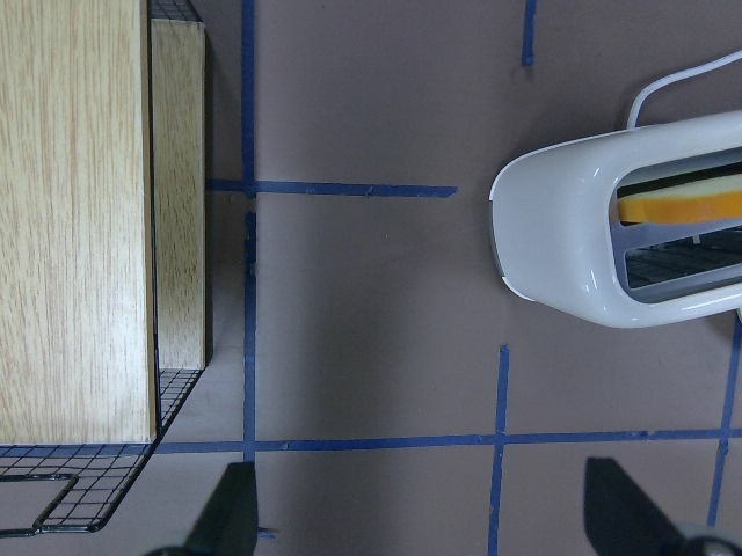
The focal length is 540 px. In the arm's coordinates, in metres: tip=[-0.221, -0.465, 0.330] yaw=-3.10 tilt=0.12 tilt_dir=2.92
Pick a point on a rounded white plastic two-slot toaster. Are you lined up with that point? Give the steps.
Rounded white plastic two-slot toaster: at (568, 255)
Where the gripper would land: (344, 293)
Error right in the image ≈ 0.139 m
Error up in the image ≈ 0.045 m
Image right, in the arm's axes = (cos(yaw), sin(yaw)) = (cos(-3.10), sin(-3.10)) = (-0.999, -0.042)
Image up, in the arm's axes = (-sin(yaw), cos(yaw)) = (0.042, -0.999)
Move = error right * image right + error up * image up = 0.139 * (-0.999, -0.042) + 0.045 * (0.042, -0.999) = (-0.137, -0.051) m
New position = tip + move = (-0.221, -0.465) + (-0.137, -0.051) = (-0.358, -0.516) m
Distance to move = sqrt((-0.137)^2 + (-0.051)^2) = 0.146 m
Lined up (within 0.02 m)? 0.146 >= 0.02, so no
